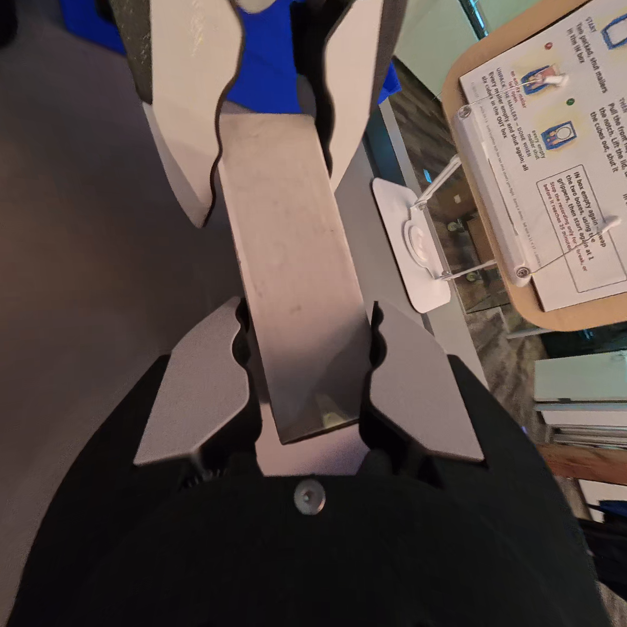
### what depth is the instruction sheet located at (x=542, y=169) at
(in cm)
Close to 28.1 cm.

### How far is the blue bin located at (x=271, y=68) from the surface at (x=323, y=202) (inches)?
Just about 7.9 in.

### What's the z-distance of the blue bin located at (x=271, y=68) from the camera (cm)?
Approximately 23.2 cm.

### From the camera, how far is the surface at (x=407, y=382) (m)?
Maybe 0.080 m.

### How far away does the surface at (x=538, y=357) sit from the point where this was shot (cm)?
The surface at (x=538, y=357) sits about 422.3 cm away.

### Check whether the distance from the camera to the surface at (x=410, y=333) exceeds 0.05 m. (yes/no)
Yes

